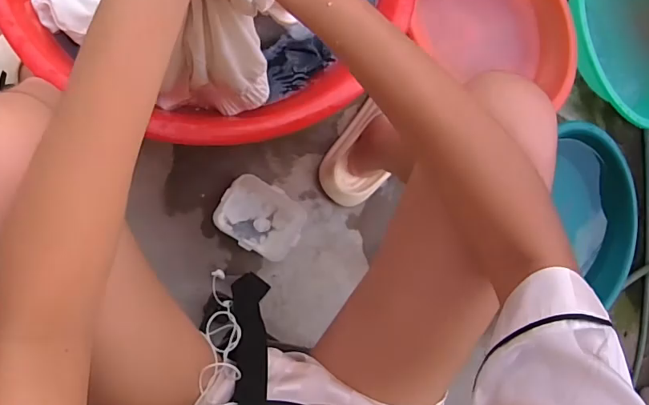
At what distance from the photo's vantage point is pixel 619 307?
3.430 ft

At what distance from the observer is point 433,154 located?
0.877ft

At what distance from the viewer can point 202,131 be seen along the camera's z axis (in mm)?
549

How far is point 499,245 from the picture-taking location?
0.944 feet

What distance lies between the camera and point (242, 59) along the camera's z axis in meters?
0.47

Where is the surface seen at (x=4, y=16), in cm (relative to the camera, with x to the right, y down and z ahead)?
(-37.0, -23.5, 47.2)

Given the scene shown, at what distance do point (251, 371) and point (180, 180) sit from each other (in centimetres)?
35.7

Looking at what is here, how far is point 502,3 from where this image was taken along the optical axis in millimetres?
830

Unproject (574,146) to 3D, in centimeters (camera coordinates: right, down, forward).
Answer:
(51.5, -10.7, 90.1)

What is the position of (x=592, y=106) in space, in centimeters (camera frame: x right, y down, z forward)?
(63.1, -21.0, 99.7)

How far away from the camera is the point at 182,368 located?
0.40 meters

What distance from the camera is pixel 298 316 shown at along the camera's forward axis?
77.2cm

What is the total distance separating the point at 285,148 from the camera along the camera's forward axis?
30.58 inches

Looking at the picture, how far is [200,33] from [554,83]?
0.74 m
